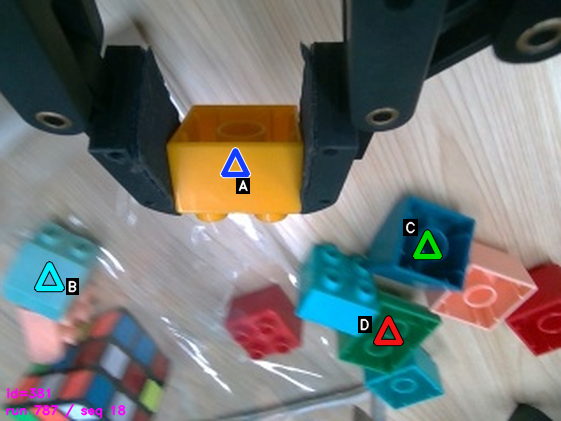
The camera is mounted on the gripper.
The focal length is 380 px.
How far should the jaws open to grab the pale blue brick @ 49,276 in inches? 1.3 inches
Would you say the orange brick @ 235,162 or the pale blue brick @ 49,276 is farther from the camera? the pale blue brick
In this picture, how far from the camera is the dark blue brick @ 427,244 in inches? 6.6 inches
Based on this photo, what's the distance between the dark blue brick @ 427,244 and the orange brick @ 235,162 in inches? 4.4 inches
